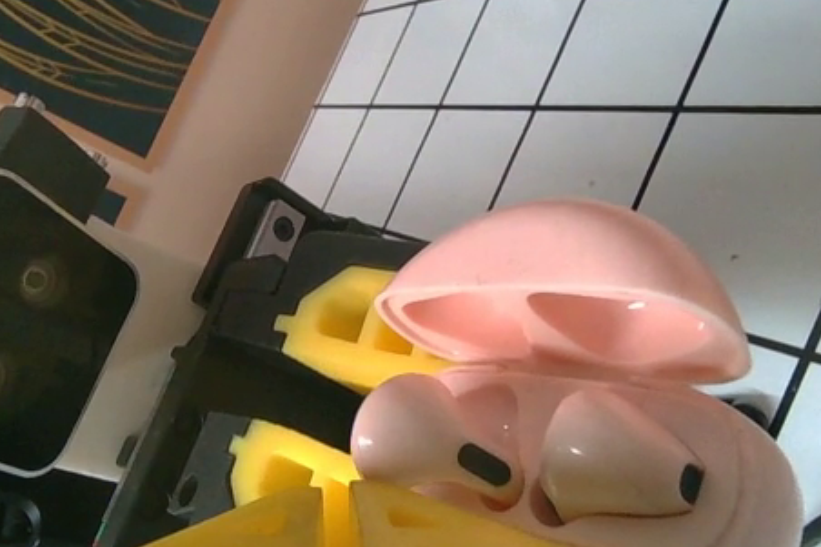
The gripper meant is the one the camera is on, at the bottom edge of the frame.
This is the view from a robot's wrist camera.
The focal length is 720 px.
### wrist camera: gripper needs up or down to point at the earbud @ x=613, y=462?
up

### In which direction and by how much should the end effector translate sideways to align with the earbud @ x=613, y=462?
2.8 centimetres right

